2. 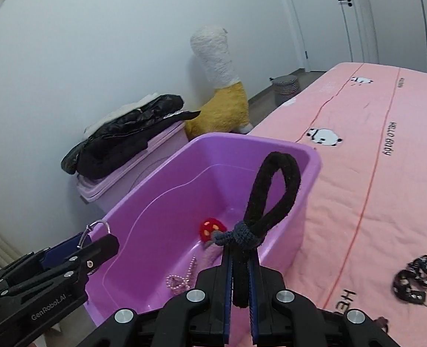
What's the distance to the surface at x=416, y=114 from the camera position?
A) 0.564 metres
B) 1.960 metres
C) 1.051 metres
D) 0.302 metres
A) 0.564 metres
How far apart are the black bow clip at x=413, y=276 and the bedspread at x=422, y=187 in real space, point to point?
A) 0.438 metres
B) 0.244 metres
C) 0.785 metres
B) 0.244 metres
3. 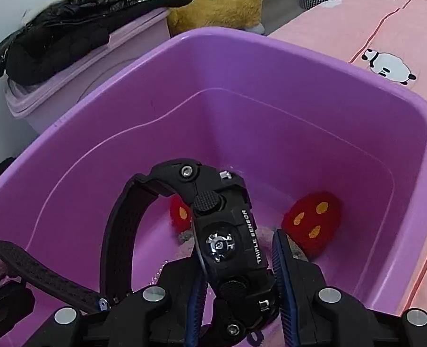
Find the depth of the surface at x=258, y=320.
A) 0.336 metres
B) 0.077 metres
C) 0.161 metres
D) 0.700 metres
B) 0.077 metres
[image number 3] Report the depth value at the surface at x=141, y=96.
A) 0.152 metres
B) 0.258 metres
B) 0.258 metres
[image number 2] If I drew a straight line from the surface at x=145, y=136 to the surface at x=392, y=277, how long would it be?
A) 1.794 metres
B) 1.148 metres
B) 1.148 metres
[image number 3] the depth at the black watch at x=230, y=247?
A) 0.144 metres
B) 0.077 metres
B) 0.077 metres
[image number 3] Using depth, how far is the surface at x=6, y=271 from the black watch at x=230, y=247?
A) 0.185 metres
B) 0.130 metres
B) 0.130 metres
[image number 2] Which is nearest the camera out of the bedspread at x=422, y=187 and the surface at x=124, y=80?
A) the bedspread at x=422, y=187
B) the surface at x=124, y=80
A) the bedspread at x=422, y=187
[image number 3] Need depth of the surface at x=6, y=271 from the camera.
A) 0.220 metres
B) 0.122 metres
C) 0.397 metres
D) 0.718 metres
B) 0.122 metres
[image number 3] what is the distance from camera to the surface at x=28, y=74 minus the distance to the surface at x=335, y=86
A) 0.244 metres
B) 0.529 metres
B) 0.529 metres
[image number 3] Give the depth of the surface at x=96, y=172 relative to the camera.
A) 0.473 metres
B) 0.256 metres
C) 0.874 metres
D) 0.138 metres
B) 0.256 metres
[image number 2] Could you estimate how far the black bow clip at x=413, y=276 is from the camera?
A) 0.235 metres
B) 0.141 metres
A) 0.235 metres
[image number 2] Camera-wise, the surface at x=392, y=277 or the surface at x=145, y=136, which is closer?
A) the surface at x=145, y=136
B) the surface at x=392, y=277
B) the surface at x=392, y=277
